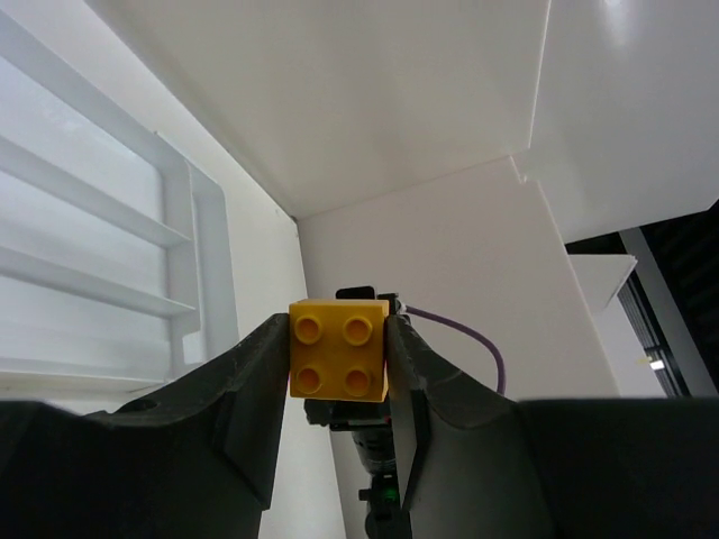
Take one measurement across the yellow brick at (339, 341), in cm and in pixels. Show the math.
True size: about 3.3 cm
Endpoints: (339, 300), (339, 399)
Size in the image = 399 - 300 = 99 px
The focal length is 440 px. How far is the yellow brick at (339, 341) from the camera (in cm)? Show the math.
Depth = focal length * true size / size in the image = 440 * 3.3 / 99 = 14.7 cm
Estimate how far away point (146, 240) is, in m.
0.453
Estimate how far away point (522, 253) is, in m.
0.901
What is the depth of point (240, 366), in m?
0.096
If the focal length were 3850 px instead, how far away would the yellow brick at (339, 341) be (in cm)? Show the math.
Depth = focal length * true size / size in the image = 3850 * 3.3 / 99 = 128.3 cm
